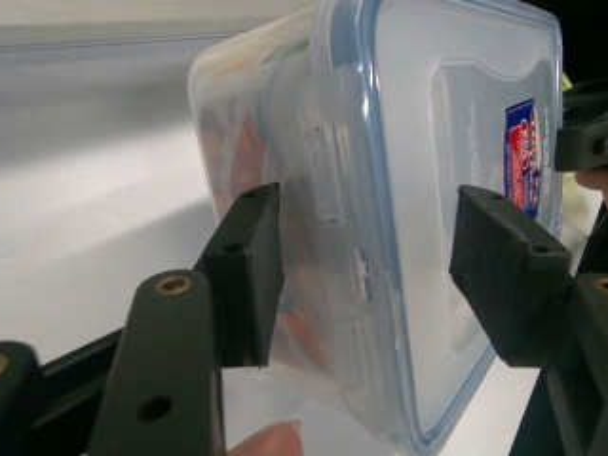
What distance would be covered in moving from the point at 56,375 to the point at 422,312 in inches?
3.67

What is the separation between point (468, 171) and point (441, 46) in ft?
0.162

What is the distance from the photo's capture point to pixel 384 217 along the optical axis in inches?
3.88

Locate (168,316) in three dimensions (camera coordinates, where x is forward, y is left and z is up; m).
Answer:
(0.069, 0.022, -0.014)

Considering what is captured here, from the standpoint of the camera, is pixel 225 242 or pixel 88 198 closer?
pixel 225 242

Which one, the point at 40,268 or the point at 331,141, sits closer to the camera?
the point at 331,141

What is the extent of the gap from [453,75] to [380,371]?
0.101 meters

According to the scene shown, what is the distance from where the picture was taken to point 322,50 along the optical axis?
0.097 meters

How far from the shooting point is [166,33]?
0.684 feet

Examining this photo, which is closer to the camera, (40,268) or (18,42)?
(40,268)

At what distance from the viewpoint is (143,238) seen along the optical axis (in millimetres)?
159

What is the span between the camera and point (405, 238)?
0.367 feet

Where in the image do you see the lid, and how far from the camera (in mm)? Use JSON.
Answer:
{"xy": [456, 143], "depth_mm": 147}

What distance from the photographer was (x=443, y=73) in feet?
0.435

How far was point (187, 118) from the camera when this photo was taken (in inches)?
7.76

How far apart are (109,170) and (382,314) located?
121 mm

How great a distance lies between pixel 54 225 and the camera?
146 millimetres

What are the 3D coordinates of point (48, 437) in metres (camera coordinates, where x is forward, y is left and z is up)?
(0.065, 0.038, -0.031)
